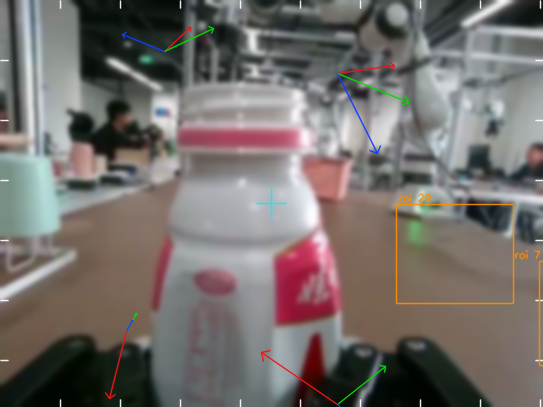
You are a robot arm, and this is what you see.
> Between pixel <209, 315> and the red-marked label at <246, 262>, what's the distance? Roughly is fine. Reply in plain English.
I'd say 17 mm.
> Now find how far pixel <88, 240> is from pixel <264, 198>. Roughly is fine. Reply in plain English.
Just about 611 mm.
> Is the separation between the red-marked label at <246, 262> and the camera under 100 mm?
yes
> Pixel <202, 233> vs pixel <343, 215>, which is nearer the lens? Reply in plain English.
Pixel <202, 233> is nearer the lens.
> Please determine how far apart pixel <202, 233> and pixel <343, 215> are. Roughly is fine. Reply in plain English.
About 982 mm.
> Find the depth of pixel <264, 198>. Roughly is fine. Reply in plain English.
About 85 mm from the camera.
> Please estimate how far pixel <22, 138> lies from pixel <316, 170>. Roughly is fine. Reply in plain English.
Best guess: 1032 mm.
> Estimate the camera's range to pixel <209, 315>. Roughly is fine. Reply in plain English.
The camera is 83 mm from pixel <209, 315>.
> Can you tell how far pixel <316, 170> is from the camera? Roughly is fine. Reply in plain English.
I'd say 1340 mm.
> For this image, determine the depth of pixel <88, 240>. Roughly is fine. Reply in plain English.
Roughly 594 mm from the viewpoint.
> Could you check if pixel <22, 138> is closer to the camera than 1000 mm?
yes
